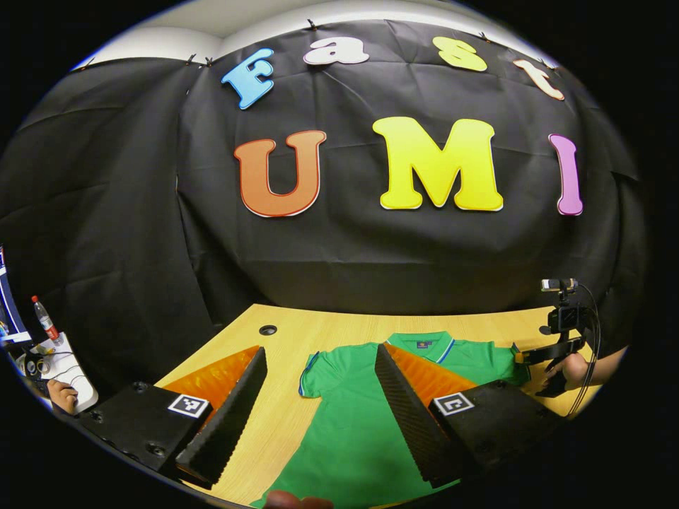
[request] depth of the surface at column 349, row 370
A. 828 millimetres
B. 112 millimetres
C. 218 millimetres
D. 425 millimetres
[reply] D. 425 millimetres
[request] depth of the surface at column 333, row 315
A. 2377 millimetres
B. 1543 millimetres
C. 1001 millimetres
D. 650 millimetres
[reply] D. 650 millimetres
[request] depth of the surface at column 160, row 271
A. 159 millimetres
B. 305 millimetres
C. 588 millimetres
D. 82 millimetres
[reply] C. 588 millimetres
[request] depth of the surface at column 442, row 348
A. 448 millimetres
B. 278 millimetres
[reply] A. 448 millimetres
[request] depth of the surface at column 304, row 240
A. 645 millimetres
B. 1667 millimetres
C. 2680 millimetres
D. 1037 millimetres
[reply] A. 645 millimetres
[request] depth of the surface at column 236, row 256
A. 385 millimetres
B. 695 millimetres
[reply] B. 695 millimetres
